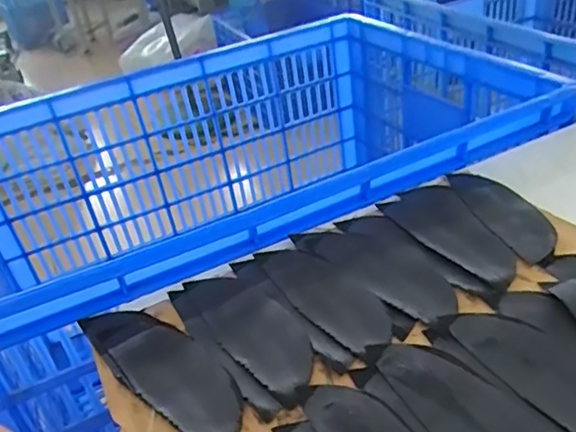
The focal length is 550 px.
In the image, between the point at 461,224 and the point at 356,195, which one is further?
the point at 356,195

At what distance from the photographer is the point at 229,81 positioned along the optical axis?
2.847ft

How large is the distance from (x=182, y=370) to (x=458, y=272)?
200 mm

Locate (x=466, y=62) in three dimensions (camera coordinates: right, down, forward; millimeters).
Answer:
(233, -201, 725)

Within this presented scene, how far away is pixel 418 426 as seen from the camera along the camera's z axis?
294 millimetres

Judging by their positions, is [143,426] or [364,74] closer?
[143,426]

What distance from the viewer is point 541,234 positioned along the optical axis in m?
0.41

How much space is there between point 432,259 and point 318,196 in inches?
4.94

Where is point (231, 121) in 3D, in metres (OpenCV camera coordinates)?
(-0.092, -0.154, 0.904)

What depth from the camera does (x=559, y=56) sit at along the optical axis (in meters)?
0.72

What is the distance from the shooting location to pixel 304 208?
0.48 meters

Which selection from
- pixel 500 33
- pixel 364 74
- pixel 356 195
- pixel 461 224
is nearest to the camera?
pixel 461 224

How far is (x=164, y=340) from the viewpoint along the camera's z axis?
37.5cm

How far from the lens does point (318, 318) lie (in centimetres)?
37.3

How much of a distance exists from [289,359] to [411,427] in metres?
0.09

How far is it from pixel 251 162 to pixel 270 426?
0.69 metres

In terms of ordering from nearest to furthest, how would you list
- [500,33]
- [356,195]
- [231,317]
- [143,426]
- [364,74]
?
[143,426], [231,317], [356,195], [500,33], [364,74]

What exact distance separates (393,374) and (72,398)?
0.28 meters

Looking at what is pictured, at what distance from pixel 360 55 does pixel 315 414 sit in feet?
2.44

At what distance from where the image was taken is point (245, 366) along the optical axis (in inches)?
13.62

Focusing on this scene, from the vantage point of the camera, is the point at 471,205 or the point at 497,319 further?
the point at 471,205

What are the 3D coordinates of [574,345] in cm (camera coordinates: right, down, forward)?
(16.9, 7.7, 32.4)

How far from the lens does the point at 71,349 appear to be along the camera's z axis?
44.2 cm
